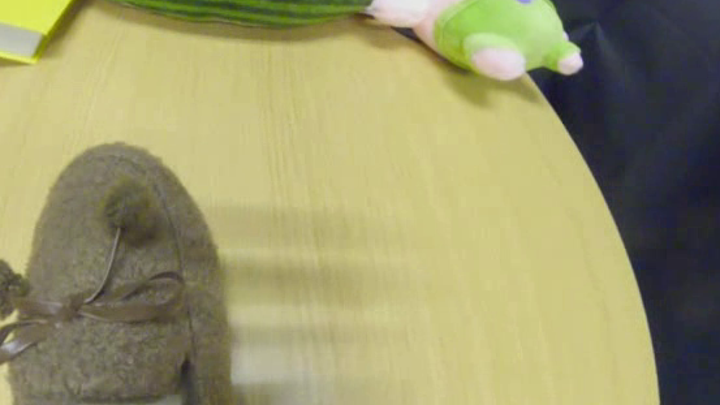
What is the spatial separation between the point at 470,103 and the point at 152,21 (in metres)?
0.31

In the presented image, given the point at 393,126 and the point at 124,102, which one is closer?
the point at 124,102

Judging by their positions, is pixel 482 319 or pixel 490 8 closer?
pixel 482 319

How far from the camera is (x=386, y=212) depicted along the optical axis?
0.889 feet

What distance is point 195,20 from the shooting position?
33.3cm

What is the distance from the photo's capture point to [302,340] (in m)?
0.20

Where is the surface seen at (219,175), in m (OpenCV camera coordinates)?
(-0.085, -0.021, 0.247)

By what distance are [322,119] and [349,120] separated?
0.02 meters

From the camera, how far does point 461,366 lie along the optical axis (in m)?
0.23

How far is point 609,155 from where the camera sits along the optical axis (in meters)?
0.69

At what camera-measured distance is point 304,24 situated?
352 millimetres

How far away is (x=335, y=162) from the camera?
283mm

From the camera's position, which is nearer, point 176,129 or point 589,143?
point 176,129

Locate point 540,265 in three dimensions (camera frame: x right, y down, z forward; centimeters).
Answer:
(14.0, 4.8, 29.6)

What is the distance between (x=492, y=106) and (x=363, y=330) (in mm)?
295

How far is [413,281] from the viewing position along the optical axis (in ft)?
0.81

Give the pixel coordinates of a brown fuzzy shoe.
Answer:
(120, 311)

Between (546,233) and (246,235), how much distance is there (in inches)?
9.23
